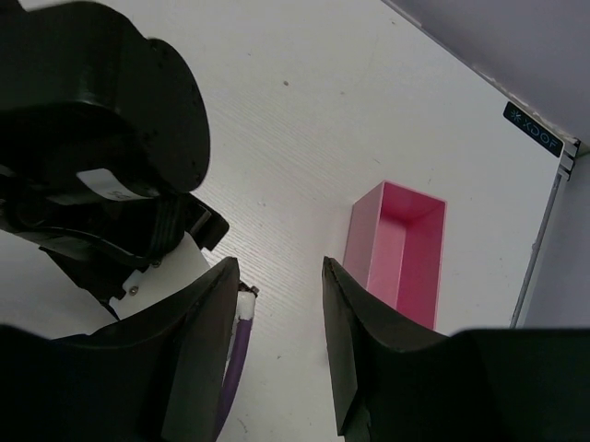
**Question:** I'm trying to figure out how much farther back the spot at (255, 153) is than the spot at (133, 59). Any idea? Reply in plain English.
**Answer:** Around 29.3 cm, I think.

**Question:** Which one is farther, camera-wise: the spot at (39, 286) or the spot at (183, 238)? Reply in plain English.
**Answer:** It would be the spot at (39, 286).

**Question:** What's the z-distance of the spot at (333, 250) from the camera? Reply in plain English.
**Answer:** 39.7 cm.

